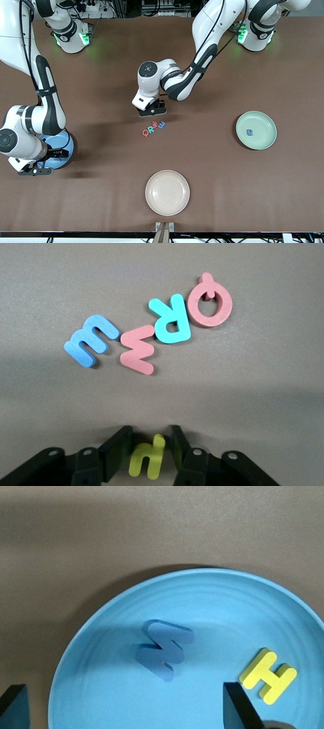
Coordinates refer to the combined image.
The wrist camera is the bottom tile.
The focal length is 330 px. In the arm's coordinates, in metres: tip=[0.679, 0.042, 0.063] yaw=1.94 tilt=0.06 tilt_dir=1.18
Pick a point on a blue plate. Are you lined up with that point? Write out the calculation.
Blue plate: pixel (120, 720)
Where the gripper would land: (127, 642)
Gap right in the image: about -0.007 m
Gap up in the image: about -0.056 m
Image right, in the arm's axes = (cos(yaw), sin(yaw)) = (cos(1.94), sin(1.94)) = (-0.361, 0.933)
Image up, in the arm's axes = (-sin(yaw), cos(yaw)) = (-0.933, -0.361)
Move = gap right * image right + gap up * image up = -0.007 * (-0.361, 0.933) + (-0.056) * (-0.933, -0.361) = (0.055, 0.014) m
Target = tip + move = (0.679, 0.042) + (0.055, 0.014) = (0.734, 0.056) m
Distance to move = sqrt(0.055^2 + 0.014^2) = 0.057 m
Lined up (within 0.02 m)? 0.057 >= 0.02, so no
